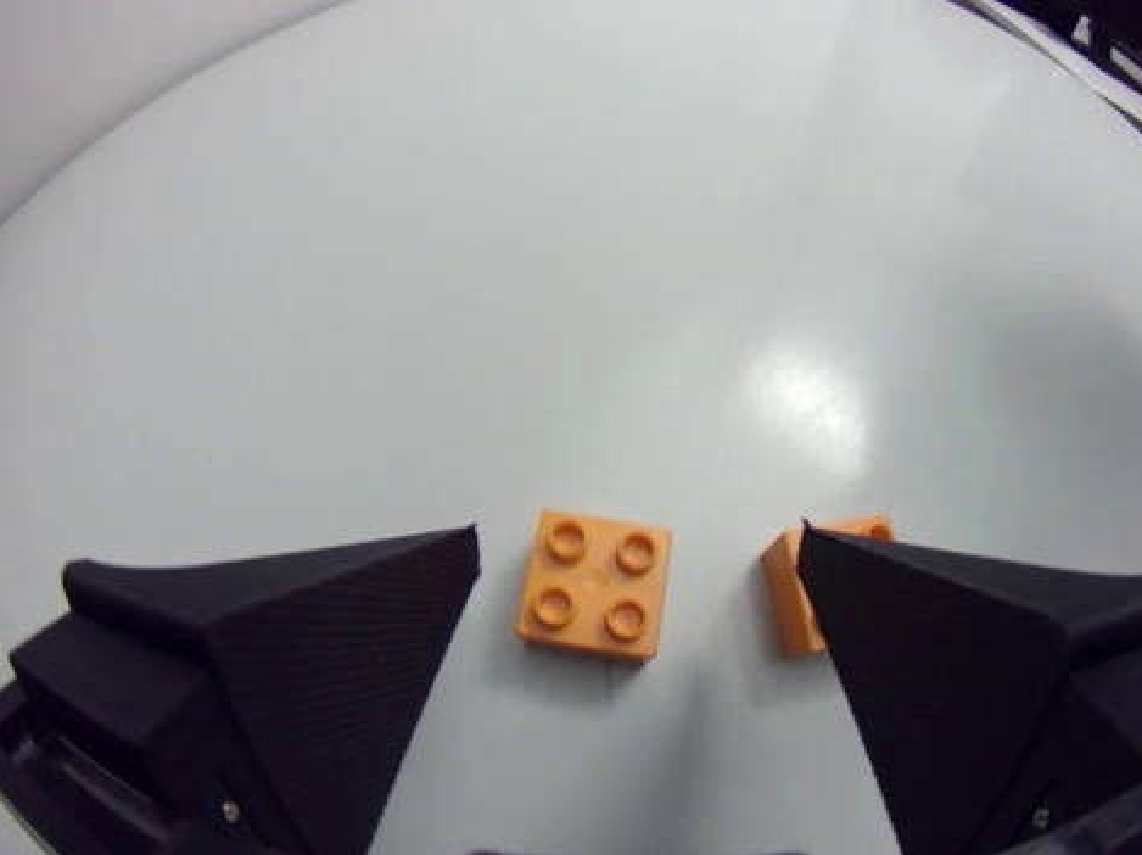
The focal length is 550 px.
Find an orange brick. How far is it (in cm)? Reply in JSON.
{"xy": [592, 600], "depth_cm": 11.4}
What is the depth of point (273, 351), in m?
0.167
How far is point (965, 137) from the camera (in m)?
0.310
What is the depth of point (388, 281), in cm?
18.8
